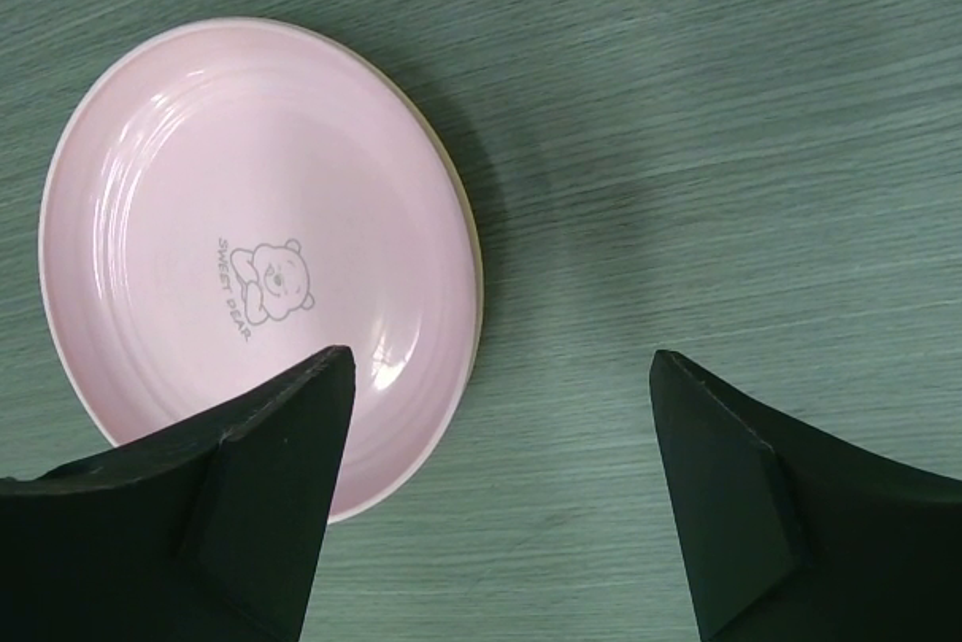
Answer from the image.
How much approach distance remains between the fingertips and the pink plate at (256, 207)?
The remaining forward travel before the fingers are even with the pink plate at (256, 207) is 11 cm.
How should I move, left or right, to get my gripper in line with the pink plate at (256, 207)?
The pink plate at (256, 207) is positioned to the gripper's left.
